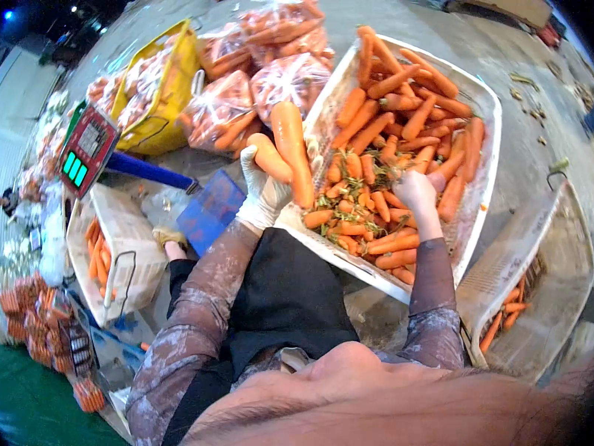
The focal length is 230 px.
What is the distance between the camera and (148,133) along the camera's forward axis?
72.1cm

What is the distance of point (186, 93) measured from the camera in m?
0.761

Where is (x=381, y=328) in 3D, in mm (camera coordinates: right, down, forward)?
(310, 376, 720)

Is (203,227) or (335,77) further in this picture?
(203,227)

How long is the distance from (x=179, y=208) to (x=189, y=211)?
0.623 feet

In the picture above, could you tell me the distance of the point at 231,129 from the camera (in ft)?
2.400

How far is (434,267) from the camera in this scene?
13.70 inches

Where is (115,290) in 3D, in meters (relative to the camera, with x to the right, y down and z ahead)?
(-0.748, 0.275, 0.693)

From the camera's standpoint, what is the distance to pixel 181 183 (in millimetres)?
822

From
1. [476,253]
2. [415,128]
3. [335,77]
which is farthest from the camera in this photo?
[476,253]

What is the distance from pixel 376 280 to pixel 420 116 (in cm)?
49.5

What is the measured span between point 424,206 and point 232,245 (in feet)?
1.165

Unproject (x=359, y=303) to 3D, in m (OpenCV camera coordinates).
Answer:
(0.221, 0.278, 0.744)

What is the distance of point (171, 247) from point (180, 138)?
21.53 inches

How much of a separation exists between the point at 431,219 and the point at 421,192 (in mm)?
56

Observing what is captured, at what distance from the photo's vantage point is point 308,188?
0.332m

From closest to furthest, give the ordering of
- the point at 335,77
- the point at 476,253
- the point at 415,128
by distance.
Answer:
the point at 335,77 → the point at 415,128 → the point at 476,253

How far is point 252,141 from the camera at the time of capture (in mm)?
367

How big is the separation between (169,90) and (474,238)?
1.073m

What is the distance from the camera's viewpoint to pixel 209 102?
692mm

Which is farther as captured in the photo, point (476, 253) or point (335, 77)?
point (476, 253)

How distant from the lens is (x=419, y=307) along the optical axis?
36.4cm
